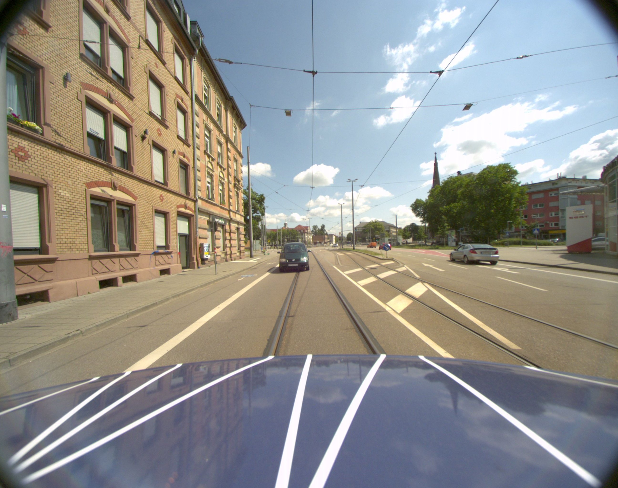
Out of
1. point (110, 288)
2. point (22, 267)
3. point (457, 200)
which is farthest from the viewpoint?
point (457, 200)

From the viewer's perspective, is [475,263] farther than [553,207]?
No

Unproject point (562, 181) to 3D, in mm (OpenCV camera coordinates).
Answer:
(70082, -18005, 60195)

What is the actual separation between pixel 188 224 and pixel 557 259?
1012 inches

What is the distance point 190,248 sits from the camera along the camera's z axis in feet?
45.5

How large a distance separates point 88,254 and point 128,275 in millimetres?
1806

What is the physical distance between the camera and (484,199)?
51.1 meters

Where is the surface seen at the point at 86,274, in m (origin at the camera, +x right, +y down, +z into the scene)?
(-7.37, 0.93, 7.14)

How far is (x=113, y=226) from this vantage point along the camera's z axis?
8166mm

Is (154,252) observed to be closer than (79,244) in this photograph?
No

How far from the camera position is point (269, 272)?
1346 centimetres

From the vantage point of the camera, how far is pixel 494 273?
426 inches

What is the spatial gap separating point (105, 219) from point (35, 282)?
4510 mm

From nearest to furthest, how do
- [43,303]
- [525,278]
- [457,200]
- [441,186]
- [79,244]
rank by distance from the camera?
[43,303], [79,244], [525,278], [457,200], [441,186]

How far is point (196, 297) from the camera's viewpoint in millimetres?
7397

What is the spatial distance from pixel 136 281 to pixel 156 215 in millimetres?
3457

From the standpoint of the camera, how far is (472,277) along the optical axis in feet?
31.1

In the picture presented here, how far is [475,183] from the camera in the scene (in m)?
50.6

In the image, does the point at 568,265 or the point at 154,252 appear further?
the point at 568,265

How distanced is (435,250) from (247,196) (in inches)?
1266

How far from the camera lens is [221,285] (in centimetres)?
984

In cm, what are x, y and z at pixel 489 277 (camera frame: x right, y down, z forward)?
(775, 137, 939)

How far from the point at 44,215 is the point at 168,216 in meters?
5.41
